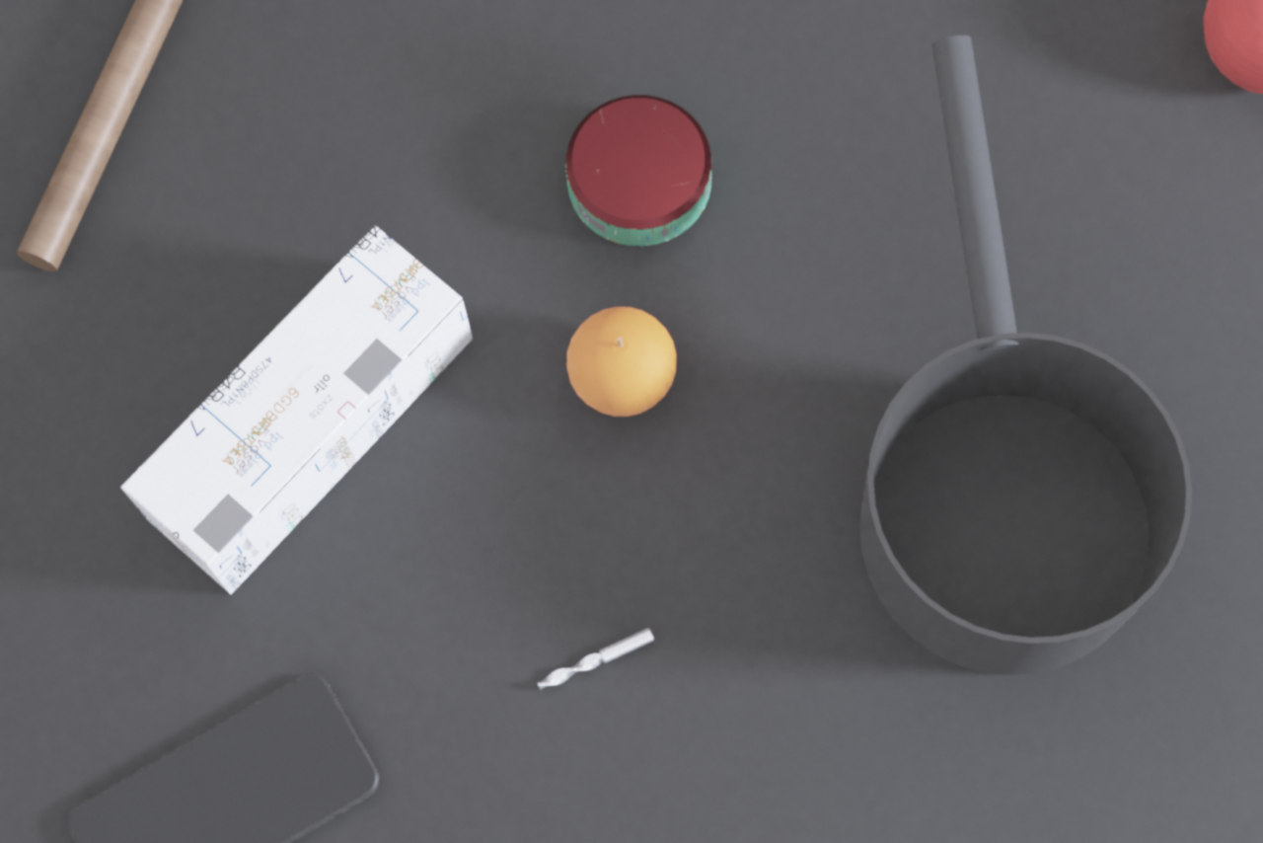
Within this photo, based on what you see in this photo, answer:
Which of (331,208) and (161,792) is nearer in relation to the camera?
(161,792)

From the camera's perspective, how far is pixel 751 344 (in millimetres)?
1375

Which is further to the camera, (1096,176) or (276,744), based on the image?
(1096,176)

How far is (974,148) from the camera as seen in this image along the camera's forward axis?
1.286 metres

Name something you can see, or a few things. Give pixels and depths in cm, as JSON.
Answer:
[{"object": "can", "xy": [638, 170], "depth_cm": 137.2}]

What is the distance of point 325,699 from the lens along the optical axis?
51.56 inches

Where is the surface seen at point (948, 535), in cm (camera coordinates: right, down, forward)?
(17.9, 6.4, 133.4)

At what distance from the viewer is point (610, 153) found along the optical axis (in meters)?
1.375

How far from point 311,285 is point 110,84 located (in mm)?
171

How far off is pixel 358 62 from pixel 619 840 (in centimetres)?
49.4

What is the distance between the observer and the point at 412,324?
51.56 inches

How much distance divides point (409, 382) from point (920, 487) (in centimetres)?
29.5

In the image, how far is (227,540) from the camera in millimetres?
1275

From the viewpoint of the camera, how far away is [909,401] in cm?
129.4

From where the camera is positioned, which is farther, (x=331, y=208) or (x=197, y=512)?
(x=331, y=208)

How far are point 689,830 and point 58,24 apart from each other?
2.037 ft

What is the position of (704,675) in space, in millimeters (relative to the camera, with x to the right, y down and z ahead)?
(40, 141, 1317)

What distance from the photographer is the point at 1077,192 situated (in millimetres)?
1399
